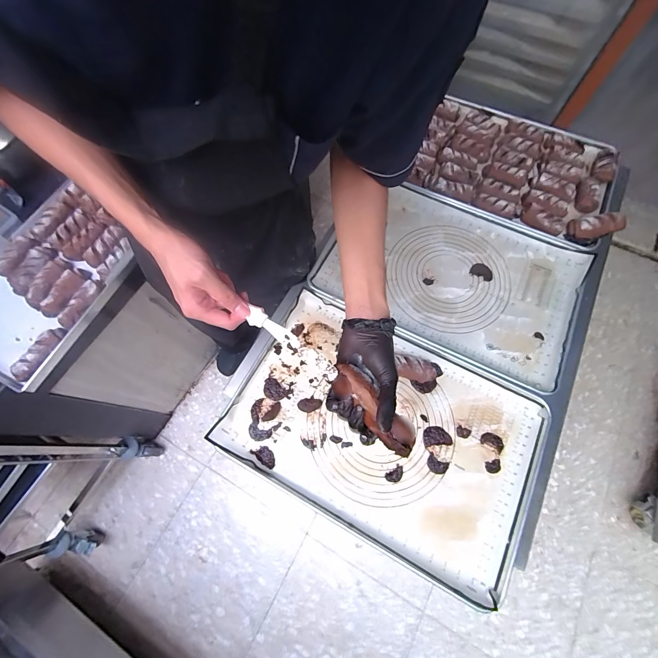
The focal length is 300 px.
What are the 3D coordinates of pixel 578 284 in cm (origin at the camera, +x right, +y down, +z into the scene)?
(57.7, -10.3, 70.6)

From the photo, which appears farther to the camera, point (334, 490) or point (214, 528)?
point (214, 528)

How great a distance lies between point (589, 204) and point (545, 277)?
0.242 metres

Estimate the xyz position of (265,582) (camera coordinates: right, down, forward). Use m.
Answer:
(-0.224, 0.896, 1.077)

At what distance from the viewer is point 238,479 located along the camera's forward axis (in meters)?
1.234

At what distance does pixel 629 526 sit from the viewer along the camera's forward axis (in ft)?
3.585

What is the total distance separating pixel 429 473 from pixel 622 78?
5.749ft

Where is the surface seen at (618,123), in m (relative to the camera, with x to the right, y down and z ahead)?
(1.207, -0.856, 1.270)

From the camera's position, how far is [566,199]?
0.776 metres

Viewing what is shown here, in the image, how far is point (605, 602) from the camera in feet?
3.362

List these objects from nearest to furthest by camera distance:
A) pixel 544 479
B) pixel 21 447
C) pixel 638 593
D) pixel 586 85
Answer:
pixel 544 479
pixel 21 447
pixel 638 593
pixel 586 85

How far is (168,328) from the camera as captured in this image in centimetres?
106.9

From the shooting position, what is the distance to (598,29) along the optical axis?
113.0cm

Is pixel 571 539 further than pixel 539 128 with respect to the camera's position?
Yes

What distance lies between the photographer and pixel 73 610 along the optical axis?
953 millimetres

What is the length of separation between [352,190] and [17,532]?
5.297ft

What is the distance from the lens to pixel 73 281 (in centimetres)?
71.3

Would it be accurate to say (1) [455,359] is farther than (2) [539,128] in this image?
No

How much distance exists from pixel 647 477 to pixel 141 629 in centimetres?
183.8

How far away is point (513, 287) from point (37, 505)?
1744 millimetres

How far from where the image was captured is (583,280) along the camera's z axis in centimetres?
71.3

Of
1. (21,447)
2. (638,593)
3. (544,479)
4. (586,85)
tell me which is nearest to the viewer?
(544,479)

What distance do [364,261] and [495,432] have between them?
1.498 feet
